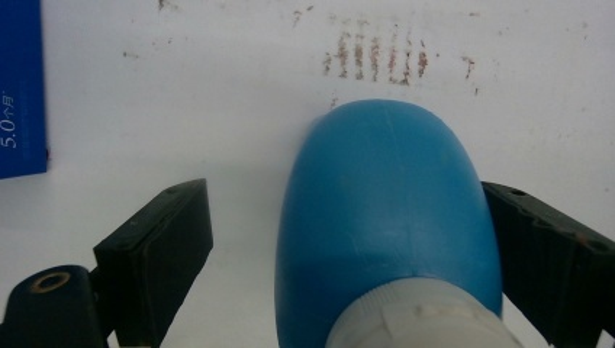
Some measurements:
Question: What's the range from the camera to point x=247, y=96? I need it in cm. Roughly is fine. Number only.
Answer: 22

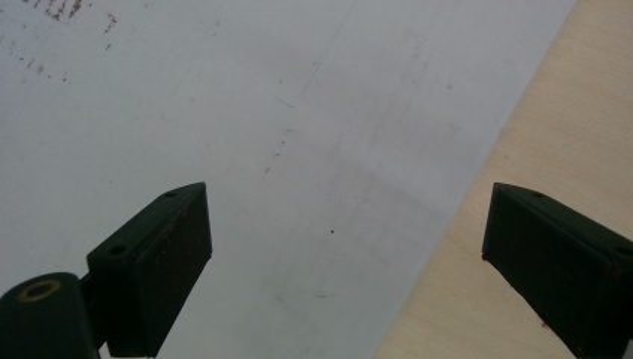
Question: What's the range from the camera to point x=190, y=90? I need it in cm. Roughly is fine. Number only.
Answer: 23

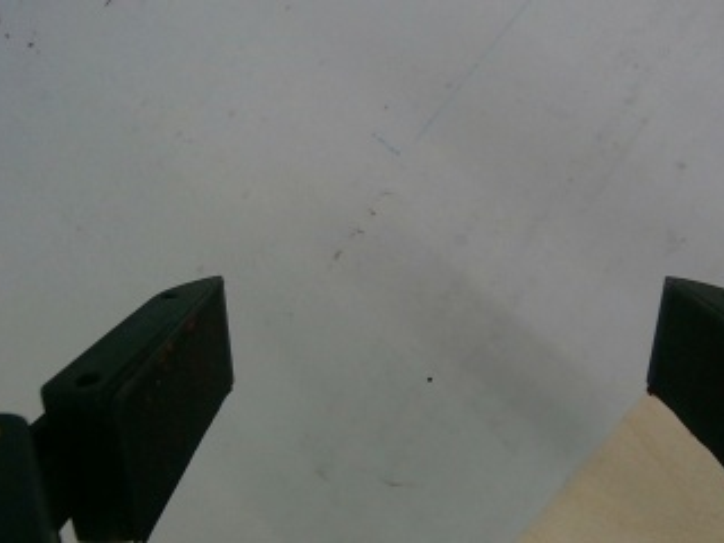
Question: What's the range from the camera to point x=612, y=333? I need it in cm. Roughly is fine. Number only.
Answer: 17

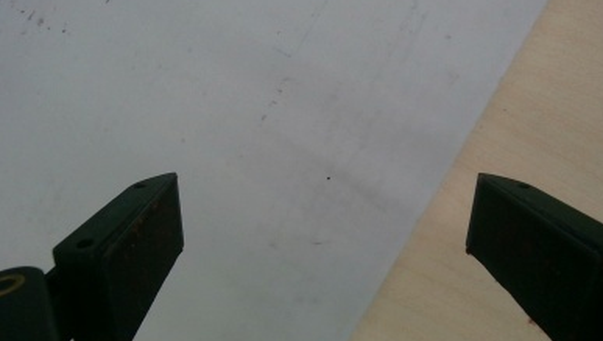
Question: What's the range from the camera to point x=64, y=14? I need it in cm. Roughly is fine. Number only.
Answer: 25

